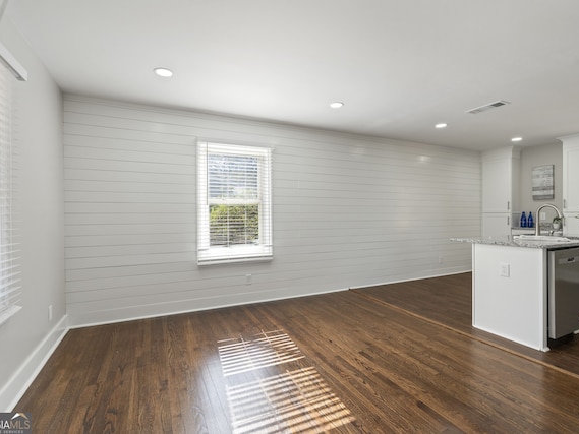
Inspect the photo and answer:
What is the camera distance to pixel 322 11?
1.99m

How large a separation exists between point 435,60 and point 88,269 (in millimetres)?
4268

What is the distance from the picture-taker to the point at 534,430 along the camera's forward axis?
66.5 inches

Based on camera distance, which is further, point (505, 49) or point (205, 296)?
point (205, 296)

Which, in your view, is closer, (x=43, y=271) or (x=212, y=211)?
(x=43, y=271)

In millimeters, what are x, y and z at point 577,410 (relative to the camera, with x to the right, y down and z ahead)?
(1859, 1248, 1852)

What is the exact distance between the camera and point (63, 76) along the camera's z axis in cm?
291

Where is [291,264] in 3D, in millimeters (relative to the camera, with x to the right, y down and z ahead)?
(33, 744, 4504)

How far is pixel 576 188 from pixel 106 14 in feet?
22.8

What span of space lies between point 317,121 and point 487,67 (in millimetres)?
2177

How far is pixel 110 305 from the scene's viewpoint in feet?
11.5

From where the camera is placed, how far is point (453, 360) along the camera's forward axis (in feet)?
8.29

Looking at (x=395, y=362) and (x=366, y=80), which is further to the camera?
(x=366, y=80)

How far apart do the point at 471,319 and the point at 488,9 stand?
316cm

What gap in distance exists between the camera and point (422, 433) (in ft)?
5.51

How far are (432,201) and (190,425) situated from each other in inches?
220

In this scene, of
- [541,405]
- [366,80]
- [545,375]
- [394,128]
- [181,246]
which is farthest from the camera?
[394,128]

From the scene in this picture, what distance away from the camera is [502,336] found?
297 centimetres

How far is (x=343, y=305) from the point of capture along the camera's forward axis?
4118 millimetres

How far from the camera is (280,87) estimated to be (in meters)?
3.19

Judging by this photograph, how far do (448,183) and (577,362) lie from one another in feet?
13.6

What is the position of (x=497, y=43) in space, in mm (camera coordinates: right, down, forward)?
(1682, -1410, 2330)

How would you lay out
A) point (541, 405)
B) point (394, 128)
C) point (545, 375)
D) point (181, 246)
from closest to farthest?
point (541, 405)
point (545, 375)
point (181, 246)
point (394, 128)
